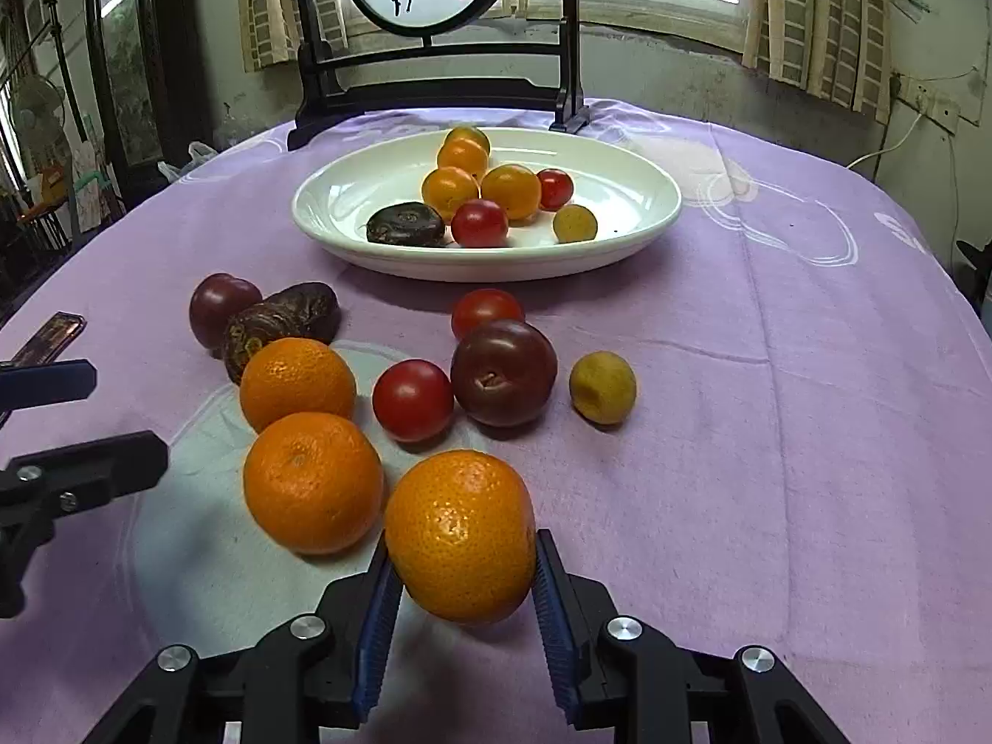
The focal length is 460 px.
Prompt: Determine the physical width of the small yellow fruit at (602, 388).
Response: 1.0 in

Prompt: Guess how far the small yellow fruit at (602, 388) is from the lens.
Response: 6.2 in

